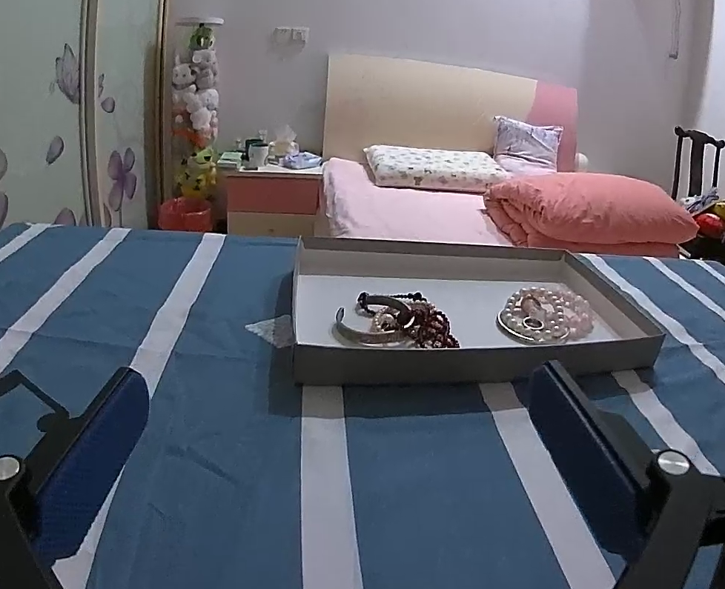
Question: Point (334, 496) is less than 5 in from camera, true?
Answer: Nope.

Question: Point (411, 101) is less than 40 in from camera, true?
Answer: Nope.

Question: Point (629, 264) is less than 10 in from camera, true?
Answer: Nope.

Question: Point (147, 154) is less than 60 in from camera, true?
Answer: Nope.

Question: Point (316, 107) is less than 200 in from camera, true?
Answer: Yep.

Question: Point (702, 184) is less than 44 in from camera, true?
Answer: Nope.

